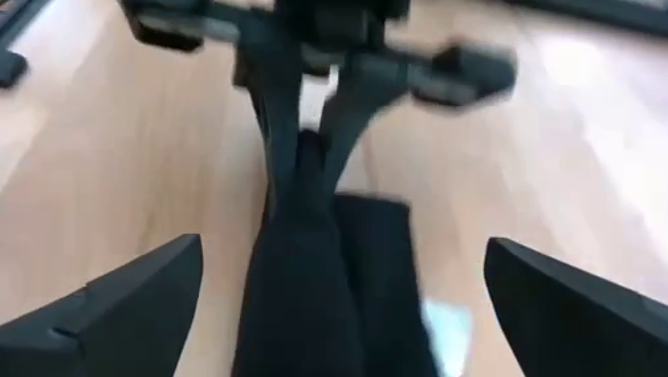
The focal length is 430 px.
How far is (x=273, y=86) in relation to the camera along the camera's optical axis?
18.6 cm

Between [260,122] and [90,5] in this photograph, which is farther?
[90,5]

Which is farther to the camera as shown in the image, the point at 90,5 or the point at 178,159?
the point at 90,5

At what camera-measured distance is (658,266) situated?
27.3cm

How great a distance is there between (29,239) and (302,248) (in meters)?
0.12

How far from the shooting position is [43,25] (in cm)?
26.9

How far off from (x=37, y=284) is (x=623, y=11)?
61.2 centimetres

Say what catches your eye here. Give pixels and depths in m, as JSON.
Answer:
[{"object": "napkin", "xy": [318, 295], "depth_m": 0.165}]

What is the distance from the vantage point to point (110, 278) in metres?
0.07

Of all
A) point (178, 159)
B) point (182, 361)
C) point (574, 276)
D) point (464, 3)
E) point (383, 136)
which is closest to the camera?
point (574, 276)

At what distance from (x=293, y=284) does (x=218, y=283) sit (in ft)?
0.15

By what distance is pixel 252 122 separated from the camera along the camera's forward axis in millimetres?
262

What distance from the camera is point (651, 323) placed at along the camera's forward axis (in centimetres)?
6.9

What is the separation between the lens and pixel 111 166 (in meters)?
0.21

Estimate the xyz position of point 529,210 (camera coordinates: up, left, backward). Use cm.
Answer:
(-1.3, -12.0, -27.5)

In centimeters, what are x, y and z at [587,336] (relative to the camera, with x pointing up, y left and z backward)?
(-2.5, -4.3, -7.7)

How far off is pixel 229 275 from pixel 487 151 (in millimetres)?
196

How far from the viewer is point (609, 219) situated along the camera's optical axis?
290mm
